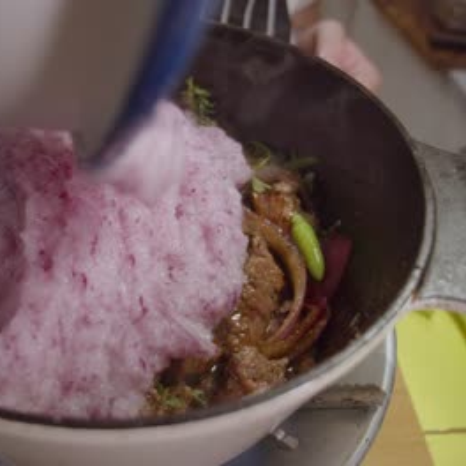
The real-world distance between the sliced onion seen at (288,262) and the pot rim seen at (131,424) is approximately 17.0 centimetres.
Of the two, the pink foamy sauce and the pot rim, the farther is the pink foamy sauce.
Measured in 3D, the distance from the point at (66,242) to the pink foamy sauce seen at (83,272) is 1.5 centimetres.
The sliced onion seen at (288,262) lies at roughly 53.6 centimetres from the camera.
The point at (13,320) lies at a distance from the point at (87,25) of about 14.5 centimetres.
